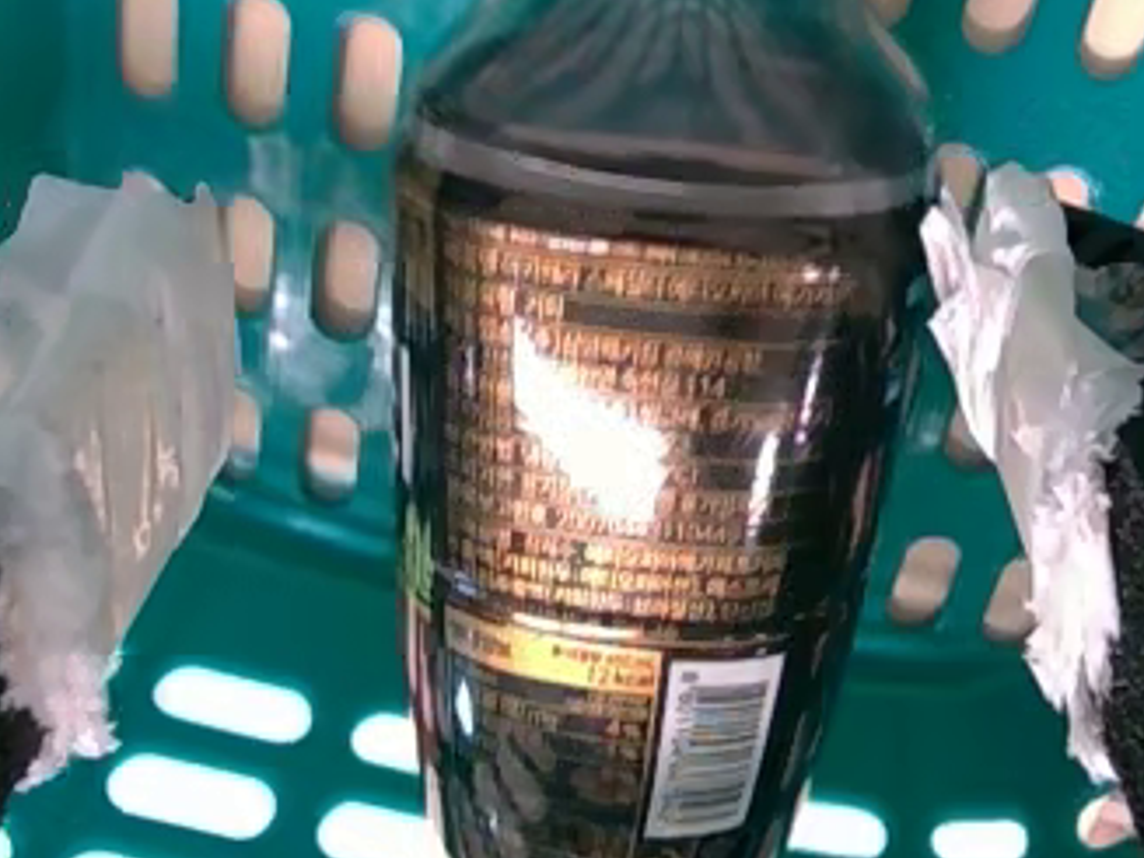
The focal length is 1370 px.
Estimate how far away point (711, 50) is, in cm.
15.1
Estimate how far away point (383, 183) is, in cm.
22.5
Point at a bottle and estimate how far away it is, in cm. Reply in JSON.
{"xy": [662, 176], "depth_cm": 14.5}
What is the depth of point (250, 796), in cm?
22.3
